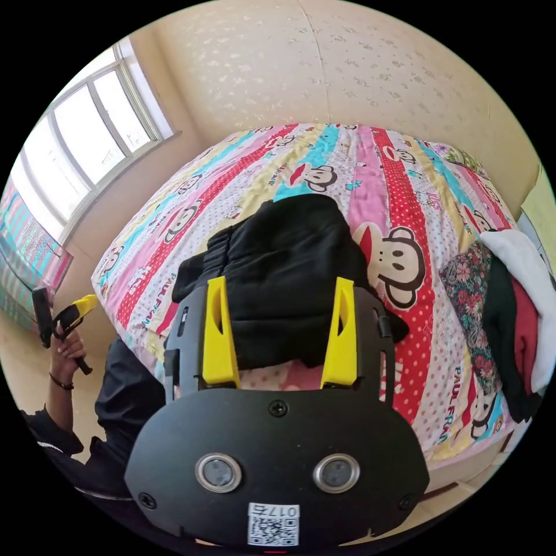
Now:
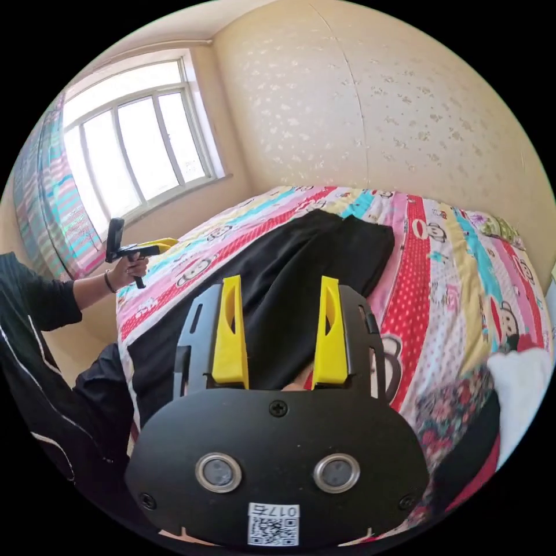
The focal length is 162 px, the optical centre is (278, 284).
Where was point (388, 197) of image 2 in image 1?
[353, 129]
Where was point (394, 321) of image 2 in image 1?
[399, 217]
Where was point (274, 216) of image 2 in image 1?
[244, 155]
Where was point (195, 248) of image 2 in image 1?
[168, 205]
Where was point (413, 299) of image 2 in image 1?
[407, 201]
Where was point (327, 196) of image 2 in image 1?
[292, 131]
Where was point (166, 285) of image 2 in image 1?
[152, 248]
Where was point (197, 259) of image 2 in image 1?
[177, 212]
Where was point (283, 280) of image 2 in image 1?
moved
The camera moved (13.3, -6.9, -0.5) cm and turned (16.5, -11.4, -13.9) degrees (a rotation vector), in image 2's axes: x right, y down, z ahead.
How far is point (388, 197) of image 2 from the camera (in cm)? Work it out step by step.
Same point in image 1: (353, 129)
Lens distortion: too large to triangulate
Estimated depth ≈ 76.7 cm
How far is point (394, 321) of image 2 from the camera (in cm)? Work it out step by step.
Same point in image 1: (399, 217)
Lens distortion: too large to triangulate
Estimated depth ≈ 26.1 cm
